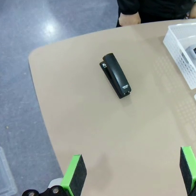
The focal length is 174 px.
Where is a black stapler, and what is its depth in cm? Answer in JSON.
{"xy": [116, 76], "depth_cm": 43.5}
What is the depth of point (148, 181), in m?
0.42
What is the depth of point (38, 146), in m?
1.24
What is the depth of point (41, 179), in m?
1.16
